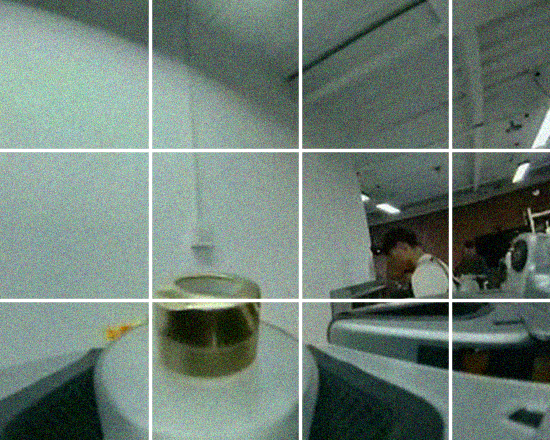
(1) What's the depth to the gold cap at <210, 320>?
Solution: 5.9 centimeters
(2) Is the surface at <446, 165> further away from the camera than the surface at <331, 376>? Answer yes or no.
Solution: Yes
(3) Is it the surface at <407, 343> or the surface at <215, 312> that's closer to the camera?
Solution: The surface at <215, 312>
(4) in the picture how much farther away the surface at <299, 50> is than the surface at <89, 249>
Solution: 111.6 centimeters
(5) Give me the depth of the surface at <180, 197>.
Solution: 95.8 centimeters
